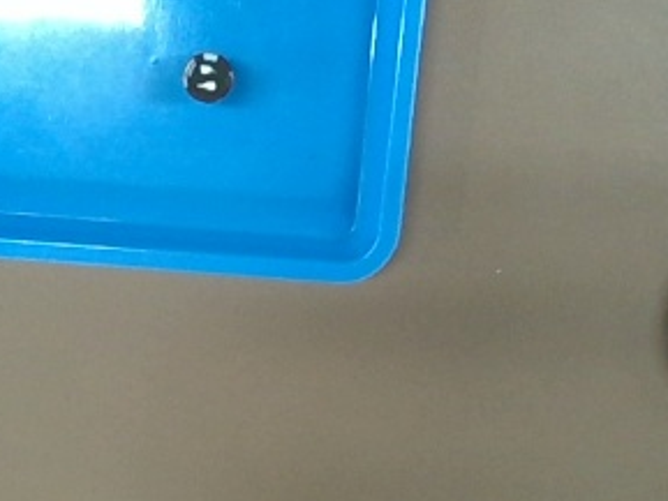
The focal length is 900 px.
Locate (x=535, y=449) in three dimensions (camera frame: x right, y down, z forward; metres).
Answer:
(0.142, 0.142, 0.660)

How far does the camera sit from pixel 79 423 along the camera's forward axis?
61.4 centimetres

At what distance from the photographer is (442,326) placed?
2.078 ft

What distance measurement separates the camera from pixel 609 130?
0.621 metres

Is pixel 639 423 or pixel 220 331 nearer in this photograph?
pixel 220 331

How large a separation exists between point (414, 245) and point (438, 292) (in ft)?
0.120

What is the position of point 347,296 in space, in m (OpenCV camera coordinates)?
(0.008, 0.031, 0.621)

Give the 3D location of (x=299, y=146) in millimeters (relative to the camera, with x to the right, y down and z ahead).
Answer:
(-24, -69, 596)

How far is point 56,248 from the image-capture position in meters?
0.564

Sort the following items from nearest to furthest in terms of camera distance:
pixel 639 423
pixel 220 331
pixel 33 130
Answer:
pixel 33 130 → pixel 220 331 → pixel 639 423

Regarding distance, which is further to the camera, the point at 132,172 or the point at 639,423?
the point at 639,423

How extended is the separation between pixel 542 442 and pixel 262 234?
25.2 cm

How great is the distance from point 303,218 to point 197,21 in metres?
0.147

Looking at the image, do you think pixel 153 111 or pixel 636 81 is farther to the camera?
pixel 636 81

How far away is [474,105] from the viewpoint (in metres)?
0.606

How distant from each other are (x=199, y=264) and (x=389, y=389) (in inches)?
6.46

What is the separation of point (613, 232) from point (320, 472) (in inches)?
10.40

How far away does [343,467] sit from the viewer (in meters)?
0.645

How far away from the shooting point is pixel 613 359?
25.75 inches

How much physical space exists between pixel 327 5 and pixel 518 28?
128 millimetres

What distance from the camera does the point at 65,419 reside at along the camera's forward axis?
61.2 centimetres

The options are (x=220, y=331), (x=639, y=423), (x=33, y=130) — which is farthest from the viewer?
(x=639, y=423)

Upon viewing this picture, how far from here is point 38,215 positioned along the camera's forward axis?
581 millimetres
